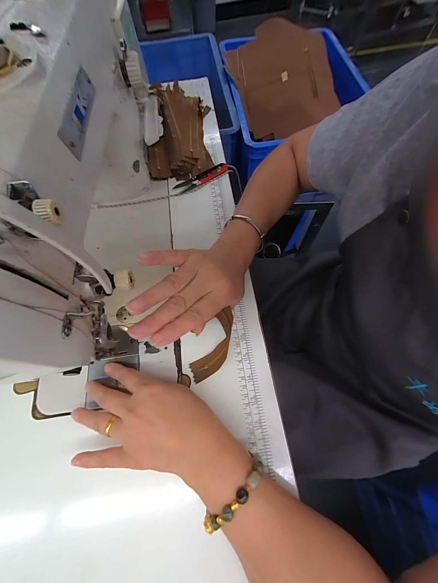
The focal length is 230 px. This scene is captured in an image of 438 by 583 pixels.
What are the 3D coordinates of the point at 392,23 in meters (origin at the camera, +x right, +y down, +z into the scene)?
(1.243, -1.919, 1.669)

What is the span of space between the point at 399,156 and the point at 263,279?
31.6cm

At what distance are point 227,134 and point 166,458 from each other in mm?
654

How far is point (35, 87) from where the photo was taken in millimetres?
172

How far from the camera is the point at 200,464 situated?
8.38 inches

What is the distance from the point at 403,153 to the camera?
0.725 ft

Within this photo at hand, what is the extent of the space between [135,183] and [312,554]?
1.600ft

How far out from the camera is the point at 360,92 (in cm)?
67.5

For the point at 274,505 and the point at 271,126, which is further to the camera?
the point at 271,126

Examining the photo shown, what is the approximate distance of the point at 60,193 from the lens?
0.171 meters

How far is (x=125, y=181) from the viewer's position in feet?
1.230

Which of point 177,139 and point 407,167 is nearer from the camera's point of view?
point 407,167

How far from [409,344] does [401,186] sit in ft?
0.515

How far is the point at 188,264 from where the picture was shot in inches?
9.42

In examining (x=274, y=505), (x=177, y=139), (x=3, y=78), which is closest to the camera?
(x=3, y=78)

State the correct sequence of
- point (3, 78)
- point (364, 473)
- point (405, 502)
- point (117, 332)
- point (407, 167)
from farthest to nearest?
1. point (405, 502)
2. point (364, 473)
3. point (117, 332)
4. point (407, 167)
5. point (3, 78)

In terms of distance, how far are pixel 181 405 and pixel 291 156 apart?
0.363 metres

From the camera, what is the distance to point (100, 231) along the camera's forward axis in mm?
387

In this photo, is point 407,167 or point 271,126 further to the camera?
point 271,126

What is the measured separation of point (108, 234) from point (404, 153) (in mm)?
395

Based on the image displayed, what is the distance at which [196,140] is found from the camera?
454 mm

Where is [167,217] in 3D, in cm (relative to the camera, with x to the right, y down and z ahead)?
(-8.9, -12.7, 40.1)

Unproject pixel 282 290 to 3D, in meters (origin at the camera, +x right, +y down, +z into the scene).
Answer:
(0.138, -0.002, 0.506)
